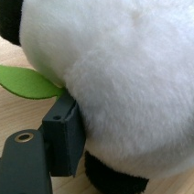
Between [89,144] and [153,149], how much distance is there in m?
0.029

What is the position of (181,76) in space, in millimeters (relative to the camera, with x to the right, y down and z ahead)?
(32, -8, 72)

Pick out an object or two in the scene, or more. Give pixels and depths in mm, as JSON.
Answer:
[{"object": "green felt leaf", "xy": [23, 81], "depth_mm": 102}]

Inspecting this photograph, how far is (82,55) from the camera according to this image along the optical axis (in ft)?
0.263

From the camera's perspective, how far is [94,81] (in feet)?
0.255

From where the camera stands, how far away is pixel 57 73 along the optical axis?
0.310ft

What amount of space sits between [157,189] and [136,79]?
9.9 centimetres

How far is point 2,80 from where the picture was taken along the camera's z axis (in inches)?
3.87

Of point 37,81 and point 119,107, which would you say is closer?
point 119,107

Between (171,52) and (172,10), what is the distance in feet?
0.053

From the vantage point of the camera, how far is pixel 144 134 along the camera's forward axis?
76mm

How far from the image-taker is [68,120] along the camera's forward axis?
0.072 m

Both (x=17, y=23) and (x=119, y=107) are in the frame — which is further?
(x=17, y=23)

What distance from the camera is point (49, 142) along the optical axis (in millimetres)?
71

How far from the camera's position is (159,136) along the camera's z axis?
3.00 inches

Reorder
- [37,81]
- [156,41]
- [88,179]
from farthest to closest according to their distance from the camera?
[88,179]
[37,81]
[156,41]

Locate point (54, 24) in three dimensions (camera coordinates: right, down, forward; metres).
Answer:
(-0.017, -0.029, 0.082)
